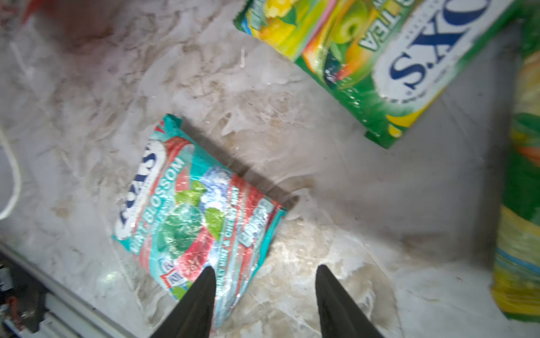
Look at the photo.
The depth at the spot at pixel (365, 185) is 0.14 meters.
The estimated distance from the spot at pixel (190, 248) to the spot at pixel (467, 185) is 0.20 meters.
The estimated depth of the spot at pixel (190, 248) from the camera is 0.16 meters.
Of the spot at pixel (328, 291) and the spot at pixel (467, 185), the more remote from the camera is the spot at pixel (467, 185).
